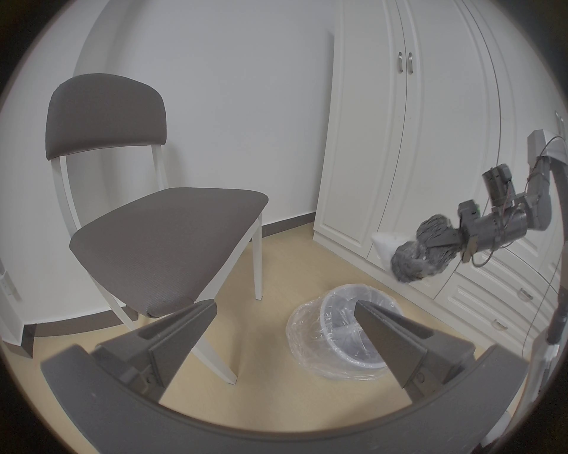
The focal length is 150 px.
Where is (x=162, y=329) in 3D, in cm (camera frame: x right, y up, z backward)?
(-5.5, -4.6, -5.0)

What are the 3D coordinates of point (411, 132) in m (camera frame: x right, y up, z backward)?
(0.512, 0.383, -0.434)

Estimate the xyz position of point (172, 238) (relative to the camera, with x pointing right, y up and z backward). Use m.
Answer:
(-0.153, -0.015, -0.182)

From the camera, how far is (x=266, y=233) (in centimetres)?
104.4

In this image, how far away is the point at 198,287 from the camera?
0.130 metres

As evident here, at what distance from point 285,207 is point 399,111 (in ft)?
2.785

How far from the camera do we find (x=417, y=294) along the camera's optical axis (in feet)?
1.809

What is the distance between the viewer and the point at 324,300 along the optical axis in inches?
13.64

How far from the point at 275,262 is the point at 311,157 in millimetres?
740

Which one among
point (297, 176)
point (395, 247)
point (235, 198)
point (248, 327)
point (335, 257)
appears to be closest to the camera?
point (395, 247)

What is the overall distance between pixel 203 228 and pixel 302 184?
939 millimetres

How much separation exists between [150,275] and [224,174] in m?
0.684

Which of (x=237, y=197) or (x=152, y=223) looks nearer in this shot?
(x=152, y=223)

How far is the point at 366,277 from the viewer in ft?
2.458

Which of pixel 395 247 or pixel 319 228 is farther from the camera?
pixel 319 228

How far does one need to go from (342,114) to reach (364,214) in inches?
20.88

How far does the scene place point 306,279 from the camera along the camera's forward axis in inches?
28.63

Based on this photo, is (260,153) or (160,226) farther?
(260,153)

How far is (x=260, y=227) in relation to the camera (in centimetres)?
45.7

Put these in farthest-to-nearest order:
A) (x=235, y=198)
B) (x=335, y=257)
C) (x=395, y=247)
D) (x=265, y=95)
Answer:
1. (x=335, y=257)
2. (x=265, y=95)
3. (x=235, y=198)
4. (x=395, y=247)

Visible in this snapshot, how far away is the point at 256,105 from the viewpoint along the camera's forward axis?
635mm

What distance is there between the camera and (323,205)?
2.969 feet

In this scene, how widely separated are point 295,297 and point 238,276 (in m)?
0.291
